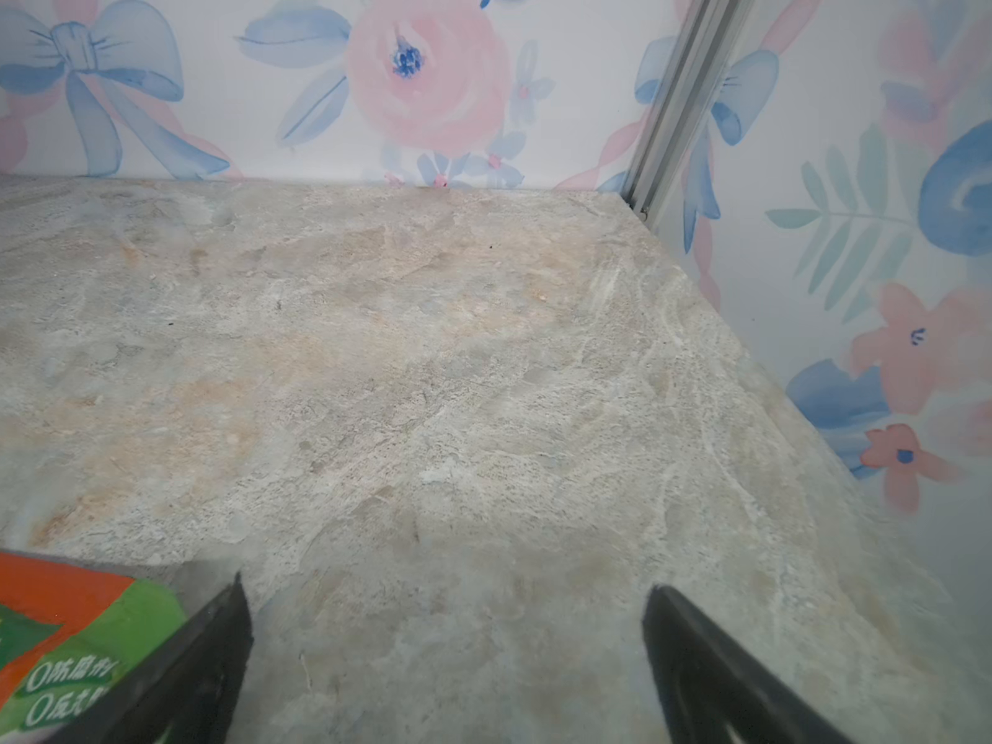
Question: gripper-frame offset to the orange-green packet near <25, 637>? No need to be exact.
Answer: left 14 centimetres; down 4 centimetres; forward 2 centimetres

